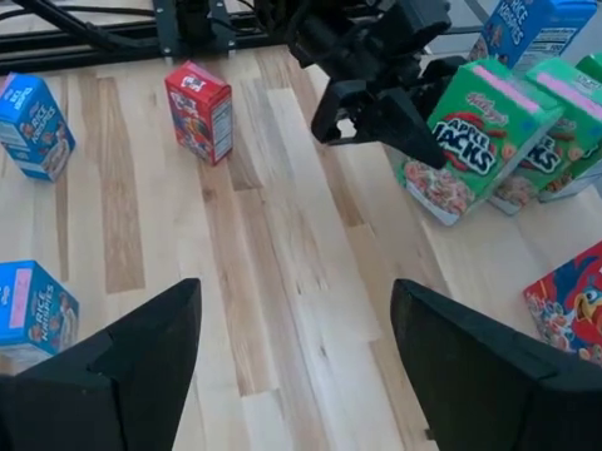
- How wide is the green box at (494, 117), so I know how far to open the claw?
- 7.6cm
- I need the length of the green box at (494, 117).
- 12.5cm
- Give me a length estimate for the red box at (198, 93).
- 13.5cm
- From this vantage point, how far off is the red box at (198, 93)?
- 48.7cm
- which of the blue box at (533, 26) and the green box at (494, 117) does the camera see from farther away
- the blue box
